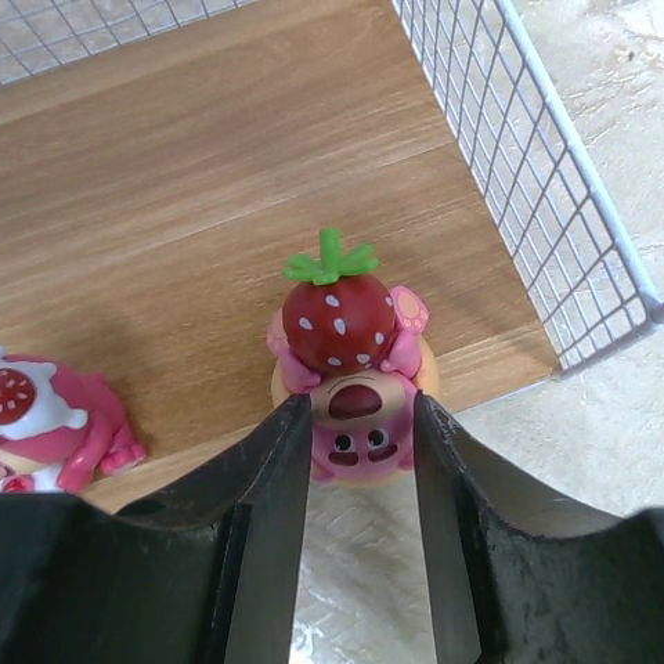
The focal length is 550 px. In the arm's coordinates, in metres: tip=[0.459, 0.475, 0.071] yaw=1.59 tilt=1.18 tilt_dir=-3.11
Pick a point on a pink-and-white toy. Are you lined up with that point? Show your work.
Pink-and-white toy: pixel (36, 425)
Where the gripper would land if lowered vertically: (359, 405)
Offset right in the picture ≈ -0.080 m
Offset up in the picture ≈ -0.006 m
Picture right, in the arm's axes = (cos(yaw), sin(yaw)) = (cos(1.59), sin(1.59)) = (-0.019, 1.000)
Picture up, in the arm's axes = (-sin(yaw), cos(yaw)) = (-1.000, -0.019)
Move = offset right · picture right + offset up · picture up = -0.080 · (-0.019, 1.000) + (-0.006) · (-1.000, -0.019) = (0.008, -0.080) m
New position = tip + move = (0.459, 0.475) + (0.008, -0.080) = (0.467, 0.395) m
Length of the move = √(0.008² + (-0.080)²) = 0.080 m
Lined up (within 0.02 m)? 0.080 ≥ 0.02, so no
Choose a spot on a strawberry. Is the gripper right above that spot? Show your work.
Strawberry: pixel (336, 314)
Where the gripper would land if lowered vertically: (359, 405)
Offset right in the picture ≈ -0.005 m
Offset up in the picture ≈ 0.019 m
Picture right, in the arm's axes = (cos(yaw), sin(yaw)) = (cos(1.59), sin(1.59)) = (-0.019, 1.000)
Picture up, in the arm's axes = (-sin(yaw), cos(yaw)) = (-1.000, -0.019)
Move = offset right · picture right + offset up · picture up = -0.005 · (-0.019, 1.000) + 0.019 · (-1.000, -0.019) = (-0.019, -0.005) m
New position = tip + move = (0.459, 0.475) + (-0.019, -0.005) = (0.440, 0.470) m
Length of the move = √((-0.019)² + (-0.005)²) = 0.01965 m
Lined up (within 0.02 m)? 0.01965 < 0.02, so yes
